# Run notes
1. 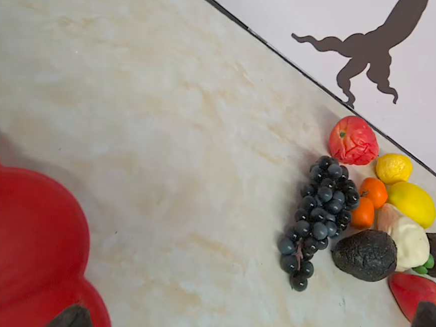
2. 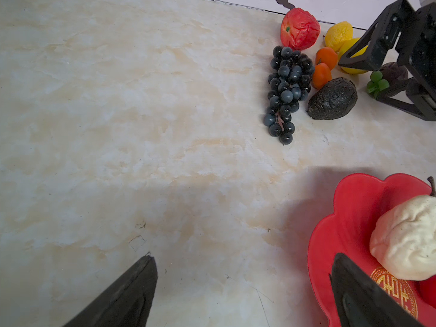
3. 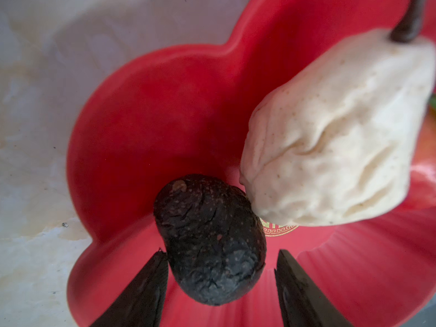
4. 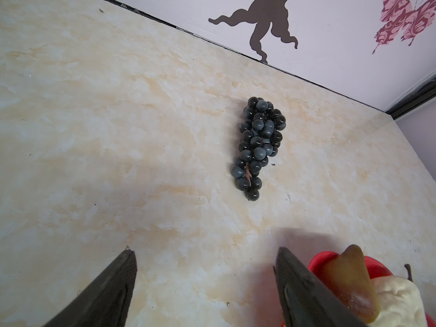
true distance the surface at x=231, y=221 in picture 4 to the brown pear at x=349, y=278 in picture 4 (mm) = 130
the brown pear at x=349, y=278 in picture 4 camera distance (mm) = 204
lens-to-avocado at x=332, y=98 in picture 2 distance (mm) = 284
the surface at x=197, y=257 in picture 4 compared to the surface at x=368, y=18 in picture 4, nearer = surface at x=197, y=257 in picture 4
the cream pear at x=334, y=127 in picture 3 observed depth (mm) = 59
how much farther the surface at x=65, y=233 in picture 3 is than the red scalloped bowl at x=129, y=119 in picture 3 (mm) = 66
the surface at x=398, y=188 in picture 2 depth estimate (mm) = 229
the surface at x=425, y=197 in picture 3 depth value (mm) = 92
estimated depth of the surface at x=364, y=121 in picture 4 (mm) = 572
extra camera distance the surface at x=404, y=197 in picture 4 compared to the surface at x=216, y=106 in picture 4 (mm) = 126
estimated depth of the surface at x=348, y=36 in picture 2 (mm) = 376
